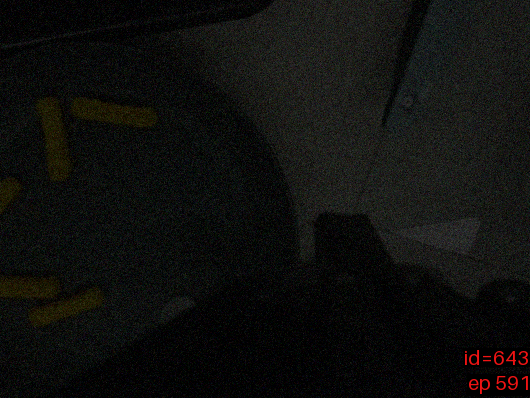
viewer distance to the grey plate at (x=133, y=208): 15in
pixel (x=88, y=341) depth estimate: 16in
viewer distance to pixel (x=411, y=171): 15in
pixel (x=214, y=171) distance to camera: 15in
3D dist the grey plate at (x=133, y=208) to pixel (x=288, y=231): 4in
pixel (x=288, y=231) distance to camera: 14in
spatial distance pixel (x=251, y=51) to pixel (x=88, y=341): 9in
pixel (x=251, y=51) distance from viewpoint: 14in
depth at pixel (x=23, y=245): 16in
